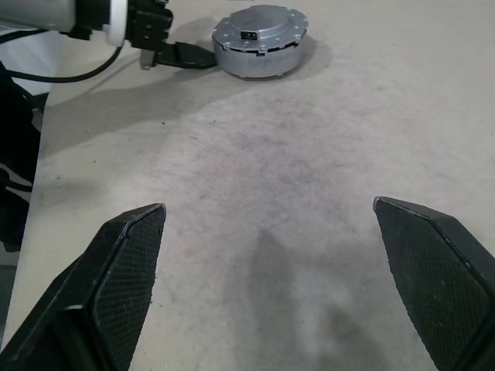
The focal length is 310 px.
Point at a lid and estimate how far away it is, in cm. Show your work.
Position in the image: (267, 18)
Opposite edges: (216, 25), (306, 31)
Size in the image = √((306 − 216)² + (31 − 25)²) = 90 px
Real size ≈ 9.0 cm
Distance = focal length × real size / size in the image = 310 × 9.0 / 90 = 31.0 cm
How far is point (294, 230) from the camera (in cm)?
19.3
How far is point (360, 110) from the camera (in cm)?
26.1
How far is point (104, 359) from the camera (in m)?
0.061
